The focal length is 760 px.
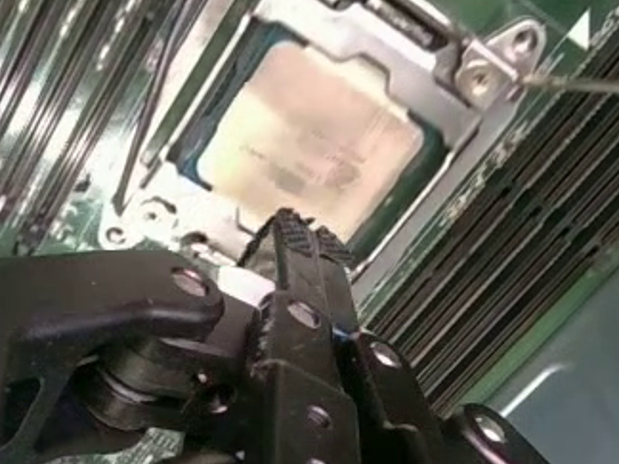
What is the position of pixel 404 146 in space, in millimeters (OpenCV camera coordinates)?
(22, -20, 184)

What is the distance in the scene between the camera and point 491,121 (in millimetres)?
189

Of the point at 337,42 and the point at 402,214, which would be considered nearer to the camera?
the point at 337,42

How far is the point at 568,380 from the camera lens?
207mm

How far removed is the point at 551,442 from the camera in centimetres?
20.1

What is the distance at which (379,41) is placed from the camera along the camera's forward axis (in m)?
0.175

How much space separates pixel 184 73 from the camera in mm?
178

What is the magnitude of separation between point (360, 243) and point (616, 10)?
79 mm

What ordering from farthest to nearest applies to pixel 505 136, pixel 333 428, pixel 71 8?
pixel 505 136 > pixel 71 8 > pixel 333 428

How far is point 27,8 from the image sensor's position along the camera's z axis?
168 millimetres

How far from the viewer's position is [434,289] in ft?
0.684

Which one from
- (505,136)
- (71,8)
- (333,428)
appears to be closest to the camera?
(333,428)

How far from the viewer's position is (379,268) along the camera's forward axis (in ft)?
0.669

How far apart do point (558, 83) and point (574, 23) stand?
13 mm

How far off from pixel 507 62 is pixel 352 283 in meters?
0.066

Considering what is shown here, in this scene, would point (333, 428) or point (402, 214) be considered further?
point (402, 214)

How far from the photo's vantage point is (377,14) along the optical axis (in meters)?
0.173

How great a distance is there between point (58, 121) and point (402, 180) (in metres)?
0.084

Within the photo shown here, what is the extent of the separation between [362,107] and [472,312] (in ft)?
0.225

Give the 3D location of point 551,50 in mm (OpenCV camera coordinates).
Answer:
(55, -41, 185)

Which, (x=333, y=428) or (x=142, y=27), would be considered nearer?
(x=333, y=428)

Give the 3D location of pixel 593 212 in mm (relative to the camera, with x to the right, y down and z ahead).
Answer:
(72, -4, 202)
